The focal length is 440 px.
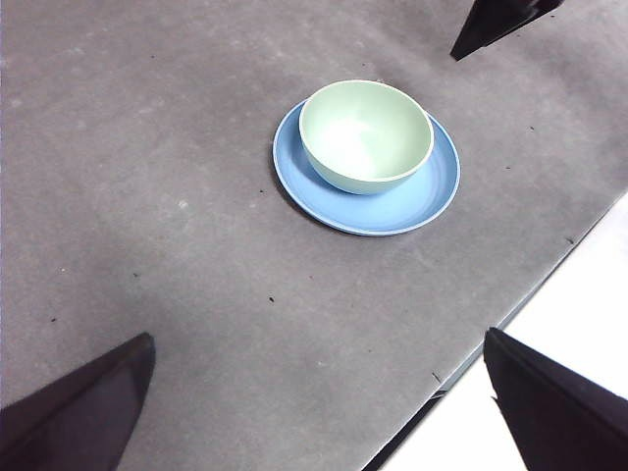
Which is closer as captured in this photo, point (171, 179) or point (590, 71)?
point (171, 179)

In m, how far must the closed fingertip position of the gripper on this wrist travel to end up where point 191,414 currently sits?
0.271

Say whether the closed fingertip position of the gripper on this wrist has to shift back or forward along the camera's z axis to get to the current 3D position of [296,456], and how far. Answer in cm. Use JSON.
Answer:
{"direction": "forward", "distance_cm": 21.7}

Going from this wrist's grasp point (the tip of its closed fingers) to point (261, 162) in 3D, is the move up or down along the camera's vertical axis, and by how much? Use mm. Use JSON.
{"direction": "up", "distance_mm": 110}

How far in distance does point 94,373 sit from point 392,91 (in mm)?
442

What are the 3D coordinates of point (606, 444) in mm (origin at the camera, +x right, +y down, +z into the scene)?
(48, 35, 75)

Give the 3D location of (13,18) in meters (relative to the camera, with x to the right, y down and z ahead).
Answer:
(-0.392, -0.277, 0.562)

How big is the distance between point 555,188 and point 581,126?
0.119 meters

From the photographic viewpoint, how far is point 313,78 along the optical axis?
56.2 cm

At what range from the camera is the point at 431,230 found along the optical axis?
0.459 metres

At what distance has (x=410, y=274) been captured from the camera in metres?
0.429

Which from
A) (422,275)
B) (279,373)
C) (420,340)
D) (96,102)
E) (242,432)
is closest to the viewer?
(242,432)

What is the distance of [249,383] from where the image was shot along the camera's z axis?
1.196ft

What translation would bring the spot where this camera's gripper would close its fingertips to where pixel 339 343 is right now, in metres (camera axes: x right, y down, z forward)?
(0.014, 0.064, 0.264)

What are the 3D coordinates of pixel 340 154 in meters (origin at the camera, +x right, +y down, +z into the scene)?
(0.022, -0.090, 0.494)

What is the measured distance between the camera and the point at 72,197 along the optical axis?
1.439ft

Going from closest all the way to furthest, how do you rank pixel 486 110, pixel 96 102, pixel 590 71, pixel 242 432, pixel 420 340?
pixel 242 432 < pixel 420 340 < pixel 96 102 < pixel 486 110 < pixel 590 71

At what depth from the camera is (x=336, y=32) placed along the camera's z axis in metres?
0.611

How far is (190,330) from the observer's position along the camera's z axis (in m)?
0.382

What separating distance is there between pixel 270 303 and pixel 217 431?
0.364 ft

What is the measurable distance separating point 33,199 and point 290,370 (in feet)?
0.981

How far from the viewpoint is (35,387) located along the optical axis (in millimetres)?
349

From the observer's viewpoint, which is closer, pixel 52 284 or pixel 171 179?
pixel 52 284

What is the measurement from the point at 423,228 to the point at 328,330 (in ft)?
0.492

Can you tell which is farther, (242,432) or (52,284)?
(52,284)

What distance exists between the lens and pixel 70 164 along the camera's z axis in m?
0.458

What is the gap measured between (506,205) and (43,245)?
1.519ft
